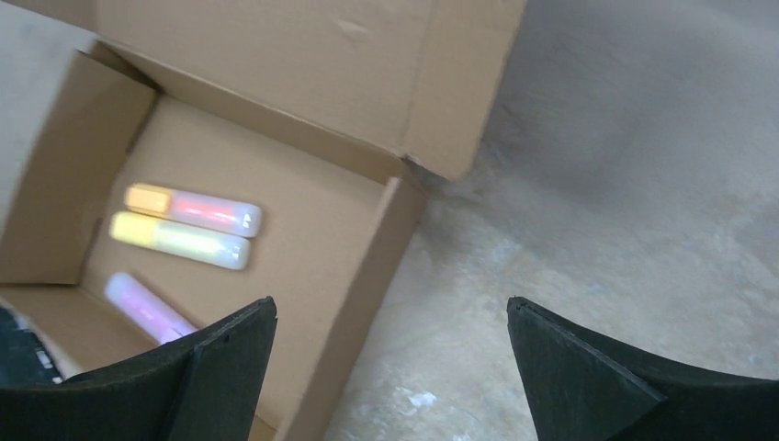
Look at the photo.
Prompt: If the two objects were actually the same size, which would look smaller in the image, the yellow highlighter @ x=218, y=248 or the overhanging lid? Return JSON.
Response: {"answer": "the yellow highlighter"}

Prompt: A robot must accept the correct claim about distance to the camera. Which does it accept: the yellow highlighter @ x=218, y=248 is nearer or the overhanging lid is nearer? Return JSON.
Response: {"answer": "the overhanging lid is nearer"}

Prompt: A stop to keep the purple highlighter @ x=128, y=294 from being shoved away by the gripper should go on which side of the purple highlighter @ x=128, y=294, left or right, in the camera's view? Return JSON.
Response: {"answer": "left"}

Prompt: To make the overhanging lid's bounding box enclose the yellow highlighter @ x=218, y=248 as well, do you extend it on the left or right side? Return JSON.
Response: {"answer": "left"}

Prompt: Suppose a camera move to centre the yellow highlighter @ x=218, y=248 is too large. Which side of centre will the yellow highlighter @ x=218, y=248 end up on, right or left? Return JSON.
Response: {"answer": "right"}

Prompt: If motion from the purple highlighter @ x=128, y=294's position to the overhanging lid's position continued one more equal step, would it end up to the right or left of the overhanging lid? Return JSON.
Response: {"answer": "right"}

